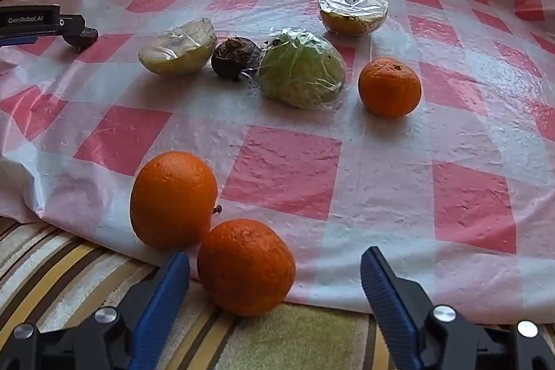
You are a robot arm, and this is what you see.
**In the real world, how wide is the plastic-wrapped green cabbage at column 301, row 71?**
5.4 cm

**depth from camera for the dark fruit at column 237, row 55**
20.7 cm

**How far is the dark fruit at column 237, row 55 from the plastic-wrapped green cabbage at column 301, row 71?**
5.4 cm

